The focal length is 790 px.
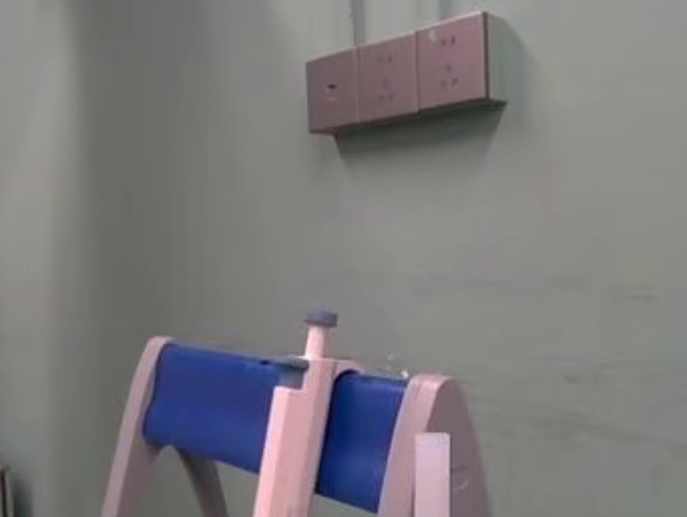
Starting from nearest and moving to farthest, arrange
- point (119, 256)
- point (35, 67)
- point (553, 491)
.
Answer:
1. point (553, 491)
2. point (119, 256)
3. point (35, 67)

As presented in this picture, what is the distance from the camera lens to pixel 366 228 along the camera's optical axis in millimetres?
951

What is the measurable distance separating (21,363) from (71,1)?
2.410 feet

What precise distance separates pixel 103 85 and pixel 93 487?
0.727 metres

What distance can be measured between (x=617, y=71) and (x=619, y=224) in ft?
0.458

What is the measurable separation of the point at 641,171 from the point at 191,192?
2.321 feet

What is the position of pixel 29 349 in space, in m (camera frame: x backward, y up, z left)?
(-1.643, -0.187, 0.644)

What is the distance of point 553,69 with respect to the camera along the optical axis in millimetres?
769

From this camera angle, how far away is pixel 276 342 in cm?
107.5

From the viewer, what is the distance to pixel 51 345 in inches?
61.71

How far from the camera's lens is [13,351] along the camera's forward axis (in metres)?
1.700

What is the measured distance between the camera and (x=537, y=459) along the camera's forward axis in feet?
2.586

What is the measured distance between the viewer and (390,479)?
384mm

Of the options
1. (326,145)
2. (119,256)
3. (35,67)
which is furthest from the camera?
(35,67)

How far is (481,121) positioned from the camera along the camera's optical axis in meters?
0.830

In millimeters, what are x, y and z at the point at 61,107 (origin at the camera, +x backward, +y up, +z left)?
(-1503, 278, 521)

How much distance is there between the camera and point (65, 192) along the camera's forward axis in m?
1.502

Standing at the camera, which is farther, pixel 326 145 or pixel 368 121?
pixel 326 145

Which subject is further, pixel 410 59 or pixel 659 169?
pixel 410 59

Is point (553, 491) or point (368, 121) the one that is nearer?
point (553, 491)

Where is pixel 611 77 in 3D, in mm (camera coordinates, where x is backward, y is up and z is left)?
(-726, 166, -247)

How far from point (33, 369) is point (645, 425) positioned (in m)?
1.299

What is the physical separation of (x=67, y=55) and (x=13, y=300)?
54.2cm
